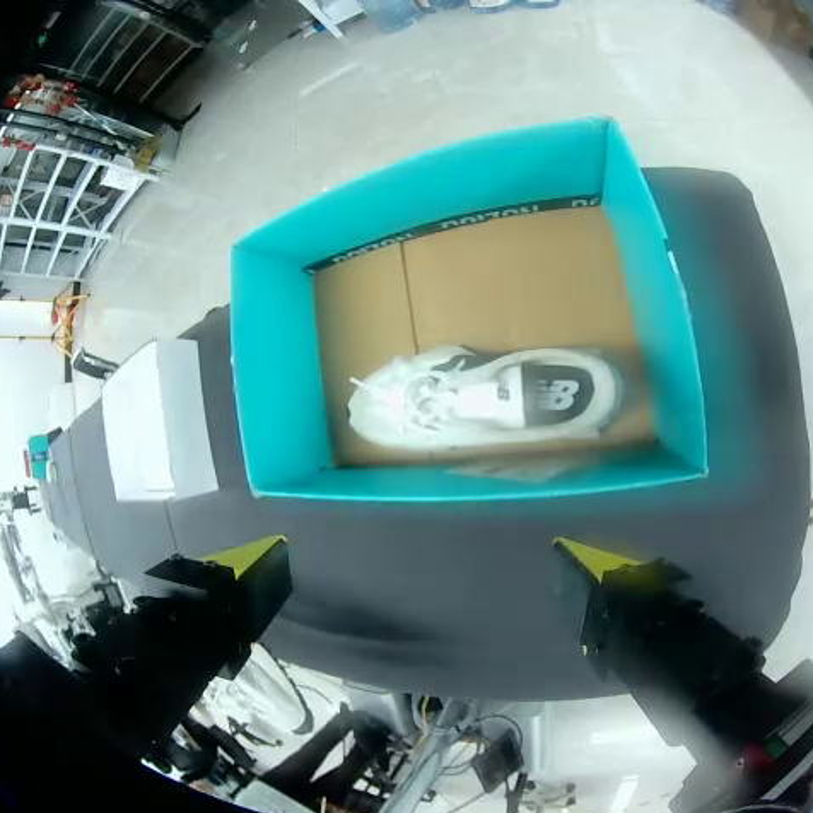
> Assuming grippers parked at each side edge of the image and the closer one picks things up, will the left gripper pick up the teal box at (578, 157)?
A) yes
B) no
B
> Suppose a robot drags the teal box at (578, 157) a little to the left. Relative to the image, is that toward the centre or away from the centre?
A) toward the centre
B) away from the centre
A
